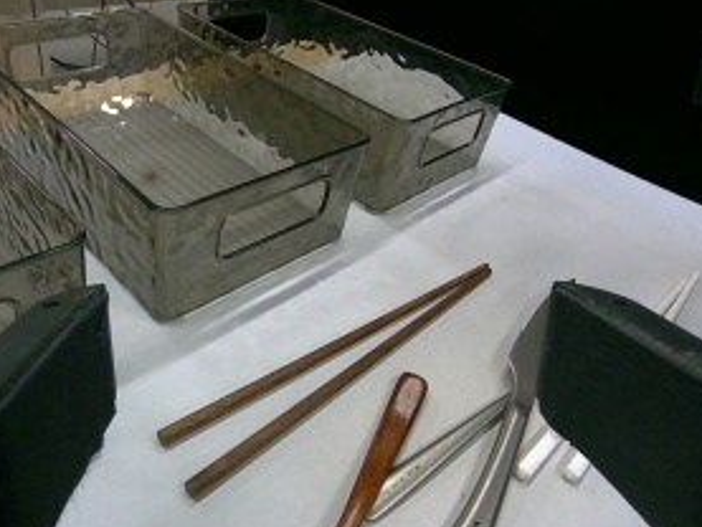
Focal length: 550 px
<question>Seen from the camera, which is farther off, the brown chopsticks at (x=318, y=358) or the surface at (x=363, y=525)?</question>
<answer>the brown chopsticks at (x=318, y=358)</answer>
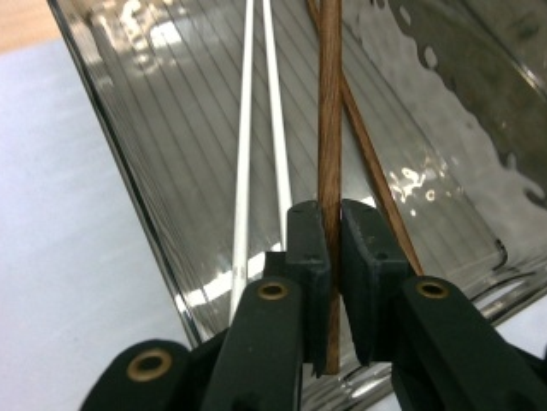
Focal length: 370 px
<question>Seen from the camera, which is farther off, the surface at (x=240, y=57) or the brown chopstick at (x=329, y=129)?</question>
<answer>the surface at (x=240, y=57)</answer>
